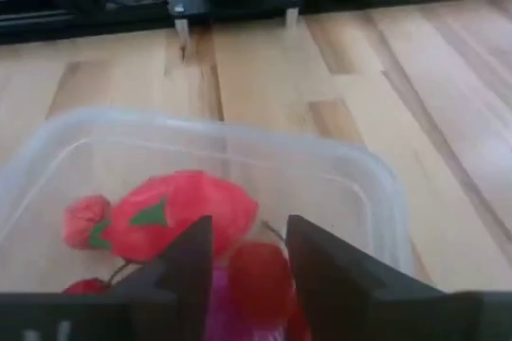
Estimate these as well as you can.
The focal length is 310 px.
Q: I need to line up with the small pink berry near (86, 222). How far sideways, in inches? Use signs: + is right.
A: -3.2
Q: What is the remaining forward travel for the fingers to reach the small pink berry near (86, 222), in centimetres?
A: 4.2
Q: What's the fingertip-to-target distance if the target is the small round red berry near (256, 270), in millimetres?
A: 16
